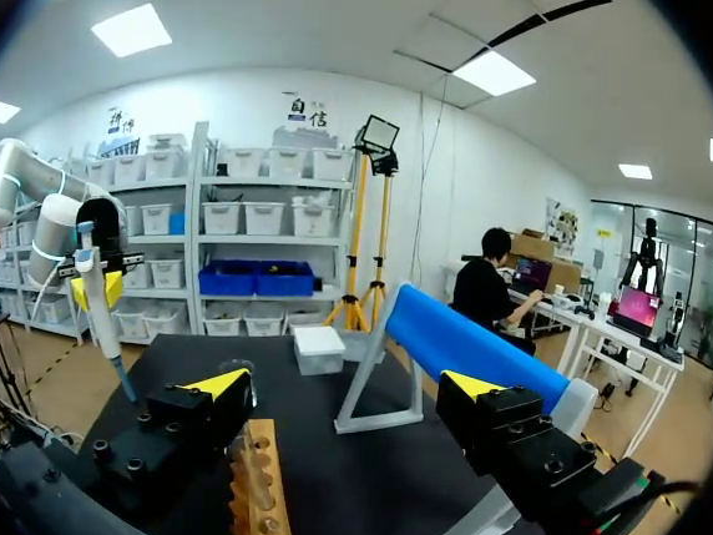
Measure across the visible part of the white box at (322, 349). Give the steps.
Actual span ~ 10.9 cm
Edge pixels: (296, 351), (344, 349)
Apparent span = sqrt((344 - 296)**2 + (351 - 349)**2) = 48 px
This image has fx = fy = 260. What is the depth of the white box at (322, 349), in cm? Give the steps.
Distance = focal length * actual span / apparent span = 260 * 10.9 / 48 = 59.0 cm
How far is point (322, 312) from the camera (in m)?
2.32
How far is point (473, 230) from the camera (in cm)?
281.4
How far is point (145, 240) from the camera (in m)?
1.52
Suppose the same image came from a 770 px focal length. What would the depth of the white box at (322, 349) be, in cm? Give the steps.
Distance = focal length * actual span / apparent span = 770 * 10.9 / 48 = 174.9 cm
